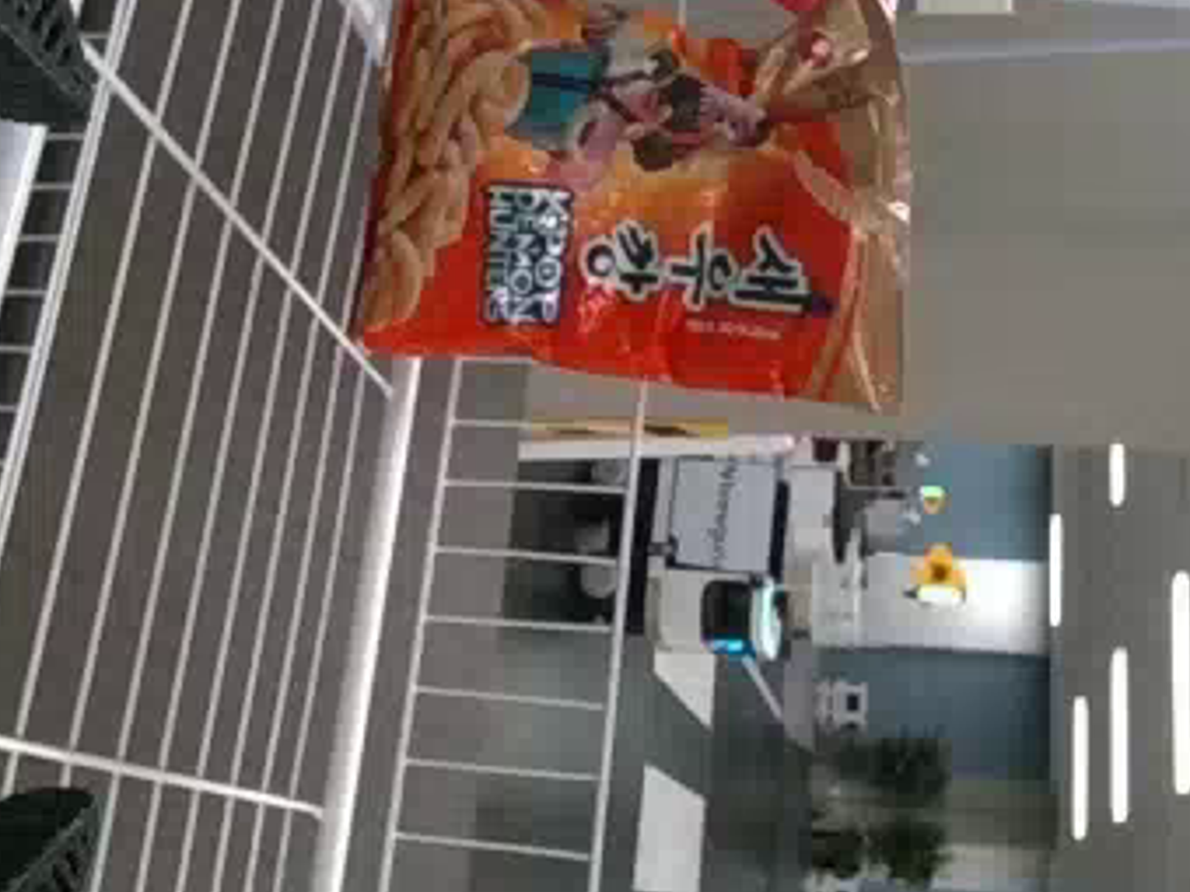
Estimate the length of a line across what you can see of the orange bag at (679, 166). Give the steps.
Physical span ≈ 19.3 cm
Edge pixels: (382, 130), (907, 195)
Span in pixels = √((907 - 382)² + (195 - 130)²) = 529 px
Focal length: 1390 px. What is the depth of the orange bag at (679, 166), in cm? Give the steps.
Depth = focal length · physical span / span in pixels = 1390 · 19.3 / 529 = 50.7 cm
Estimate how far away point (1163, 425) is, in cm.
210.8
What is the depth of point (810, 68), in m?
0.511
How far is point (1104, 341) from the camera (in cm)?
187.0
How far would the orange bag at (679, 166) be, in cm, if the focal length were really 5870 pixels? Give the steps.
Depth = focal length · physical span / span in pixels = 5870 · 19.3 / 529 = 214.2 cm
